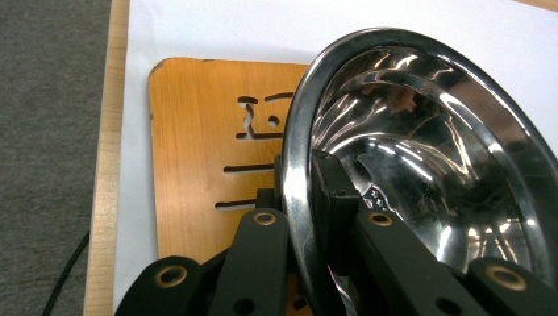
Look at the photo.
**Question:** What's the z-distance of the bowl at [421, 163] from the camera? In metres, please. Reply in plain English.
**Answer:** Relative to the camera, the bowl at [421, 163] sits at a depth of 0.162 metres.

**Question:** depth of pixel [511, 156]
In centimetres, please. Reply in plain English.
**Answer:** Pixel [511, 156] has a depth from the camera of 14.8 centimetres.

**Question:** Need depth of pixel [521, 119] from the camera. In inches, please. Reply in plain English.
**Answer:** From the viewpoint of this photo, pixel [521, 119] is 5.6 inches away.

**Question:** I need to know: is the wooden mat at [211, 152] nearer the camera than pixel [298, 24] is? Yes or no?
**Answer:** Yes.

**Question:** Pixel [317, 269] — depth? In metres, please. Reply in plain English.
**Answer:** In camera coordinates, pixel [317, 269] has a depth of 0.071 metres.

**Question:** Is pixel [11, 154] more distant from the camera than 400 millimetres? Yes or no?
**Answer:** Yes.

